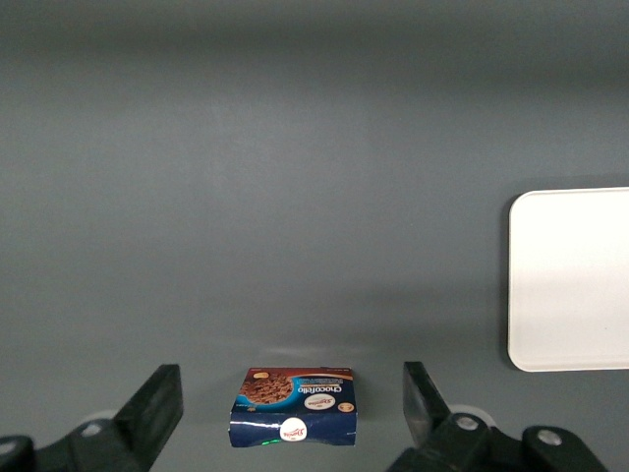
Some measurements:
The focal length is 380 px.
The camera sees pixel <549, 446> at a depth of 92 mm.
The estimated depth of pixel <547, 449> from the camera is 91 mm.
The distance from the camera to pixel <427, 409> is 115 mm.
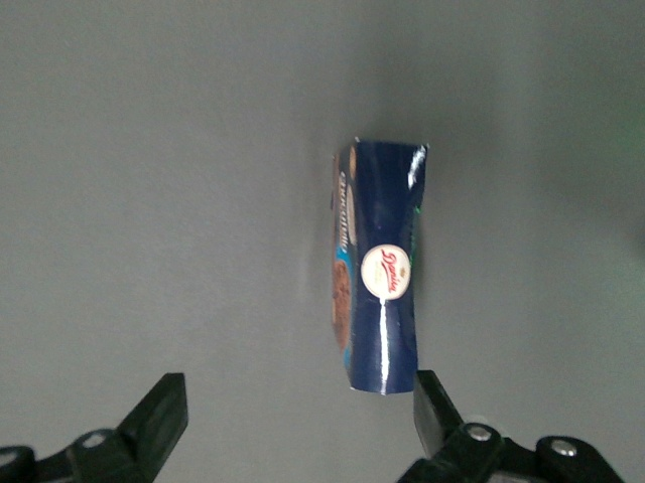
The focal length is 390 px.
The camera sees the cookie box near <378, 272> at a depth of 208 mm.
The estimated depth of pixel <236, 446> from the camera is 330 mm.
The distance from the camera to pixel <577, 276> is 313 mm.
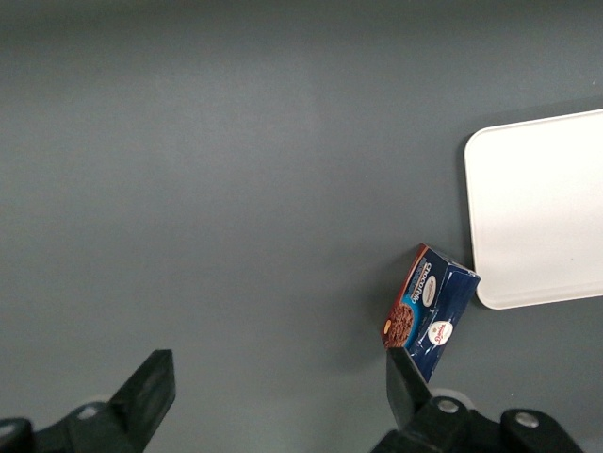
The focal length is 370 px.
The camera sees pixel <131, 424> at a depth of 113 mm.
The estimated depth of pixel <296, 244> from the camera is 540 mm.
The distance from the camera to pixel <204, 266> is 544 mm.
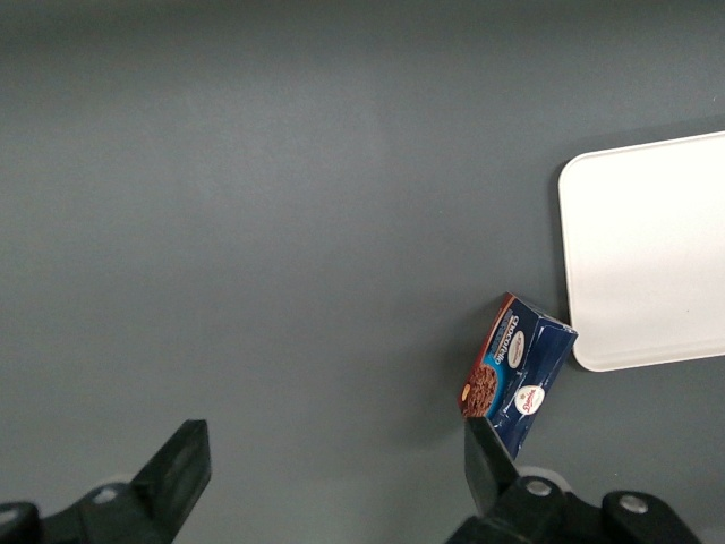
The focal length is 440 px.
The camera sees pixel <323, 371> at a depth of 570 mm.
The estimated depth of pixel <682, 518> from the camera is 596 mm.
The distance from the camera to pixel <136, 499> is 104 mm.
